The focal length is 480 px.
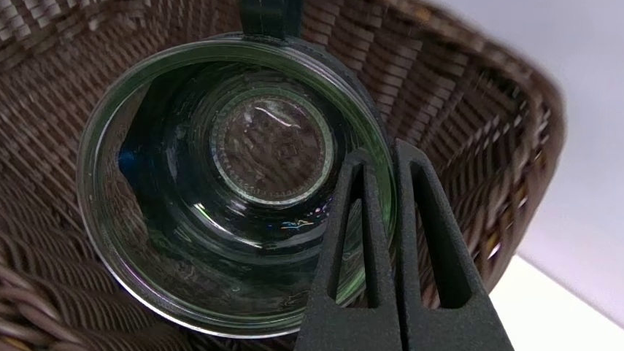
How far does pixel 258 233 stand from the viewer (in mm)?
125

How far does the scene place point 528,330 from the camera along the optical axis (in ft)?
0.78

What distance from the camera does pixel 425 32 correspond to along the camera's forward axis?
20.7cm

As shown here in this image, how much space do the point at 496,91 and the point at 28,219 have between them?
0.20 m

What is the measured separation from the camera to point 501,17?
19.6cm

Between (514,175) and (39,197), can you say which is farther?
(39,197)

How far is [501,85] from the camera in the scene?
194mm

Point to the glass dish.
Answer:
(233,185)

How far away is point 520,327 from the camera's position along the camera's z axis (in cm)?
23.8

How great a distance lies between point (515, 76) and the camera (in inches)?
7.42

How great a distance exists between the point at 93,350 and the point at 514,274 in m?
0.22

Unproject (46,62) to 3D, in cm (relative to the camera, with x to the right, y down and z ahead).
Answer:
(-15.0, -6.4, 27.7)

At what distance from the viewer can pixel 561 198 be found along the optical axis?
230mm

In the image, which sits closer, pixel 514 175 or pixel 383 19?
pixel 514 175

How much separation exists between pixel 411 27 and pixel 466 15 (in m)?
0.02

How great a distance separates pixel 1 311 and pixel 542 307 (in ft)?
0.79

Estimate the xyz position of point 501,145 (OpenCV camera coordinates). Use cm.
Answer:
(7.4, -1.2, 18.0)

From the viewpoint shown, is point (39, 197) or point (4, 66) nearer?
point (39, 197)
